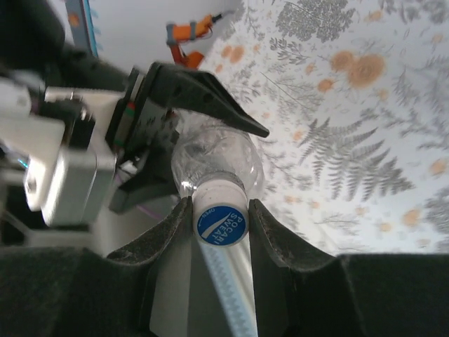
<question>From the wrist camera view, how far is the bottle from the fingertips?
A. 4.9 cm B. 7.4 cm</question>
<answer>A. 4.9 cm</answer>
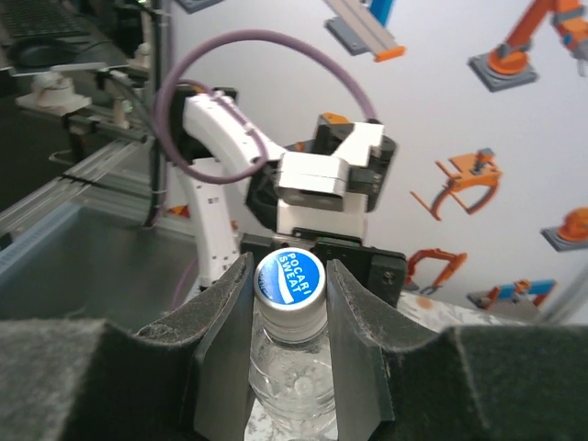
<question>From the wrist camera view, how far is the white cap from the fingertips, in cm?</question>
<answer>1.9 cm.</answer>
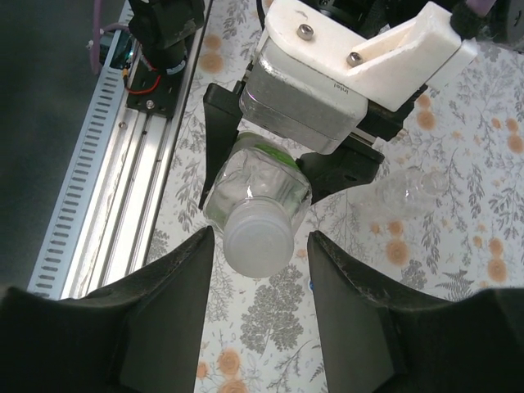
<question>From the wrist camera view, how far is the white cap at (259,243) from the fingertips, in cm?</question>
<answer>0.5 cm.</answer>
